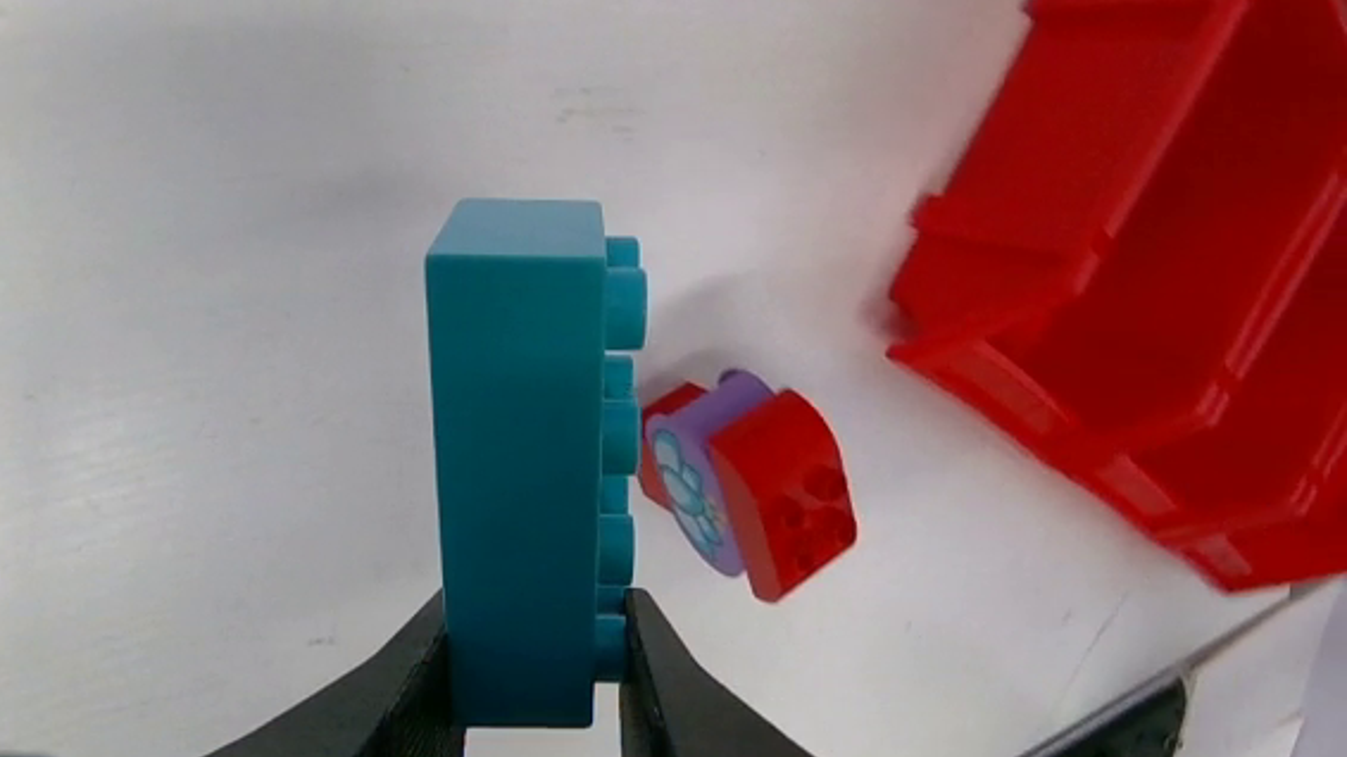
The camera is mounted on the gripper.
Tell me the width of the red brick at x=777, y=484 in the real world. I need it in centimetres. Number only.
7.8
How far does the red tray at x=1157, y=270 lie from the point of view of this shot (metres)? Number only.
0.385
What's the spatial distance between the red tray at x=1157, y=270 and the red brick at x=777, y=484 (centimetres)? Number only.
23.8
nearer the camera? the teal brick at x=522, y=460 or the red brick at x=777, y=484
teal brick
